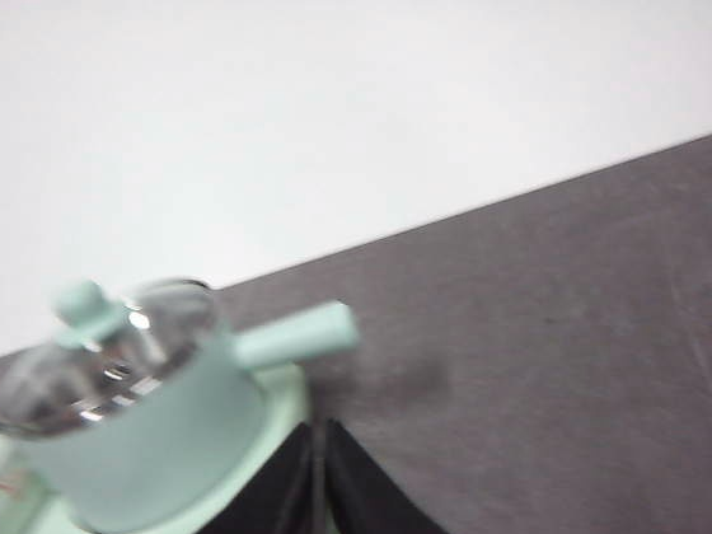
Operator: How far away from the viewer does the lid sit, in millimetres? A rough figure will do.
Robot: 366 mm
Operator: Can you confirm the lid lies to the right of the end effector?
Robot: no
